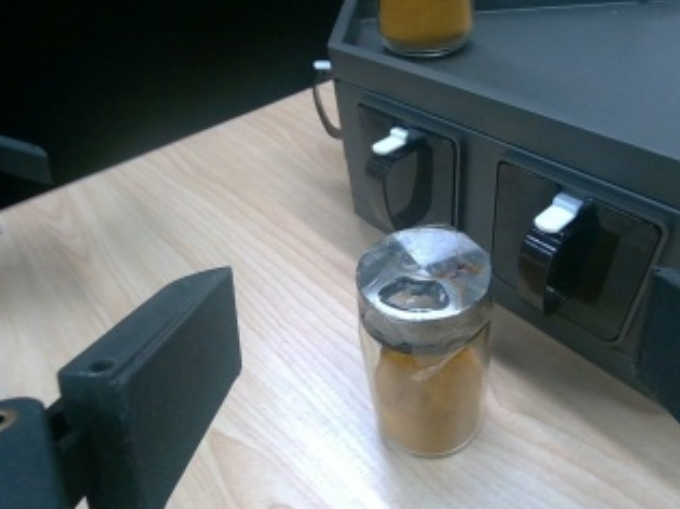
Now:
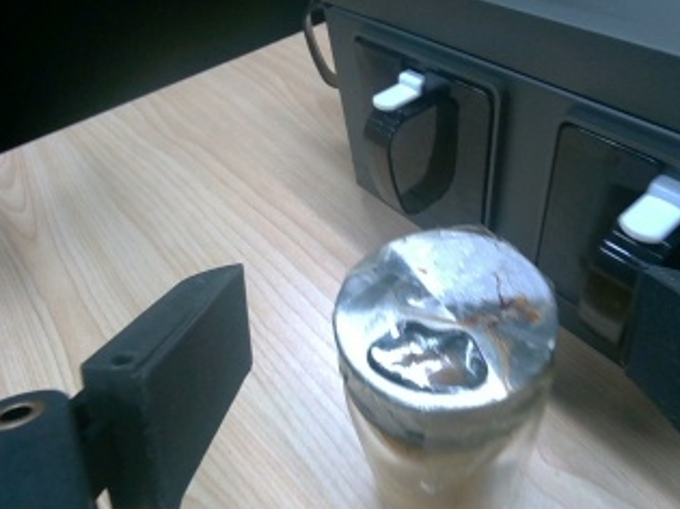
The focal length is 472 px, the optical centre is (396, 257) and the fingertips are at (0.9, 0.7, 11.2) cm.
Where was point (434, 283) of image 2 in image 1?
[418, 256]
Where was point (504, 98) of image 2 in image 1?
[462, 145]
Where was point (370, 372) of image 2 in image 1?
[380, 303]
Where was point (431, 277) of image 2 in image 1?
[416, 252]
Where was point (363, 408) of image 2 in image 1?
[375, 332]
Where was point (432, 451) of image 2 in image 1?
[419, 354]
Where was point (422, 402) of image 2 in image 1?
[411, 316]
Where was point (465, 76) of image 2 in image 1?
[436, 131]
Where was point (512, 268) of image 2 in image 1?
[465, 247]
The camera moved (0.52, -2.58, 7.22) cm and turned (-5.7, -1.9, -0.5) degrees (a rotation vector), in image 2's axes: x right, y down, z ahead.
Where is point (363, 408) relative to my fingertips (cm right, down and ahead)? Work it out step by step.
Same point in image 1: (375, 332)
Lens distortion: small
Without the rotation = (375, 332) rotated by (5.7, 1.9, 0.5) degrees = (390, 284)
Disparity in y = 284 - 408 = -124 px
Pixels from centre = 284 - 257 = 27 px
Depth = (focal length * move down - pixels from centre * move ahead) / disparity = (472 * (-2.58) - 27 * 7.22) / (-124) = (-1217.76 - 194.94) / (-124) = -1412.7 / (-124) = 11.4 cm
Right of the camera = (x - centre x) * depth / focal length = (363 - 396) * 11.4 / 472 = -0.8 cm
Down from the camera = (y - centre y) * depth / focal length = (408 - 257) * 11.4 / 472 = 3.6 cm
From the fingertips = (right, down, depth) - fingertips = (-0.8, 3.6, 11.4) - (0.9, 0.7, 11.2) = (-1.7, 2.9, 0.2) cm
Between the fingers? no
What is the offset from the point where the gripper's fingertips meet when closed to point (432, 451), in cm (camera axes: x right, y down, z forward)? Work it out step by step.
Same point in image 1: (419, 354)
Lens distortion: small
Without the rotation = (419, 354) rotated by (5.7, 1.9, 0.5) degrees = (434, 306)
Disparity in y = 306 - 451 = -145 px
Pixels from centre = 306 - 257 = 49 px
Depth = (focal length * move down - pixels from centre * move ahead) / disparity = (472 * (-2.58) - 49 * 7.22) / (-145) = (-1217.76 - 353.78) / (-145) = -1571.54 / (-145) = 10.8 cm
Right of the camera = (x - centre x) * depth / focal length = (432 - 396) * 10.8 / 472 = 0.8 cm
Down from the camera = (y - centre y) * depth / focal length = (451 - 257) * 10.8 / 472 = 4.4 cm
From the fingertips = (right, down, depth) - fingertips = (0.8, 4.4, 10.8) - (0.9, 0.7, 11.2) = (-0.1, 3.7, -0.4) cm
Between the fingers? no
